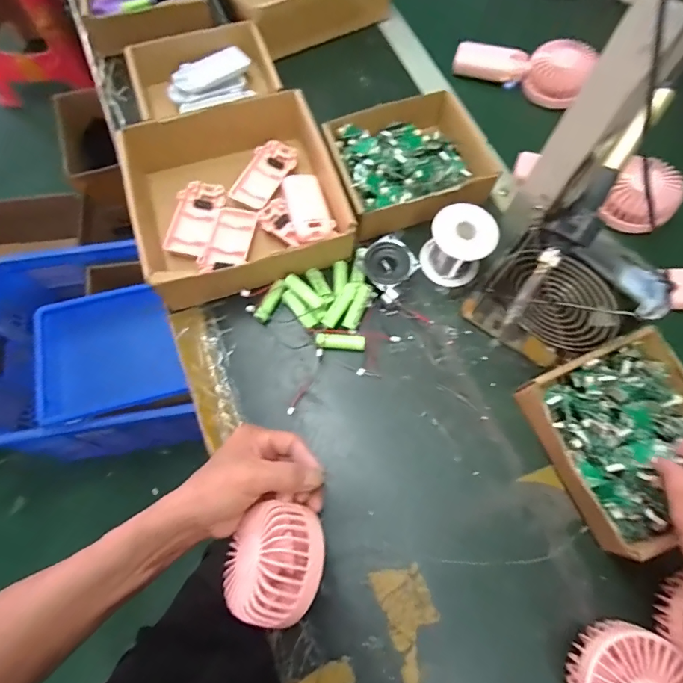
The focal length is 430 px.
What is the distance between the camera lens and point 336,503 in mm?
400

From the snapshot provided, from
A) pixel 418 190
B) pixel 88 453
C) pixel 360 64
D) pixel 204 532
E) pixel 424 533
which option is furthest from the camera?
pixel 88 453

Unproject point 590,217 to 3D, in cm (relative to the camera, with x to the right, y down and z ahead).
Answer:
(17.0, -8.5, 29.3)

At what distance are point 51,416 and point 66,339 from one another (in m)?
0.145

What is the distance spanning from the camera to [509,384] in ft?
1.443

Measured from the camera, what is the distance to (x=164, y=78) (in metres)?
0.550

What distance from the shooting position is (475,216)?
16.96 inches

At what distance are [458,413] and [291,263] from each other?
0.228 meters

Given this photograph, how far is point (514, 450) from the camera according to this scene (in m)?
0.415

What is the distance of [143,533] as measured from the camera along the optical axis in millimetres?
329

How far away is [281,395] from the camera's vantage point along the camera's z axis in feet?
1.426

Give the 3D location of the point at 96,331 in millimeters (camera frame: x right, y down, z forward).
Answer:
(-477, -20, 835)

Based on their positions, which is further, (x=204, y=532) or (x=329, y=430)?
(x=329, y=430)

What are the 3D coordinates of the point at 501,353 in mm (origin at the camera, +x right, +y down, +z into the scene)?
(168, 12, 451)

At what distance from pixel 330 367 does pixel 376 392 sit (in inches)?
2.10

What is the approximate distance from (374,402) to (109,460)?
0.882 m

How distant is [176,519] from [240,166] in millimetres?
399

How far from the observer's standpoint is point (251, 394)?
1.449 ft

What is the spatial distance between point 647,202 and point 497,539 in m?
0.403

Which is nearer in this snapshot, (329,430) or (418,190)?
(329,430)

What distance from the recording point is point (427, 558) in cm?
39.0

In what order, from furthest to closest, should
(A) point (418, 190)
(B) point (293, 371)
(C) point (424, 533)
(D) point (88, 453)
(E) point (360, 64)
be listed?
(D) point (88, 453), (E) point (360, 64), (A) point (418, 190), (B) point (293, 371), (C) point (424, 533)

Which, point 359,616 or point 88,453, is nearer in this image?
point 359,616
